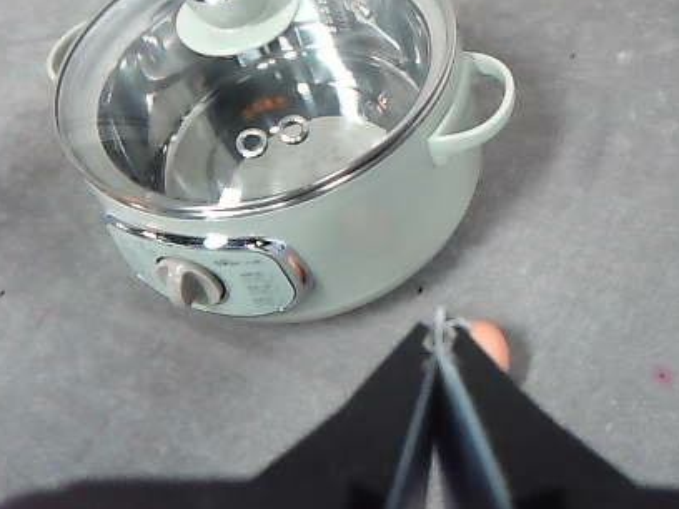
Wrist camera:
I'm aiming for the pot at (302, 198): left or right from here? left
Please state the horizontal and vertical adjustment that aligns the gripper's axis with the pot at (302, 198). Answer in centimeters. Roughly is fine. left by 7 centimeters / down by 7 centimeters
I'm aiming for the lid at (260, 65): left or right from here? left
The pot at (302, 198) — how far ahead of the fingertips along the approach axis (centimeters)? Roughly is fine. around 24 centimeters
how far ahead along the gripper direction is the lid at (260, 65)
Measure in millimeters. around 400 millimeters
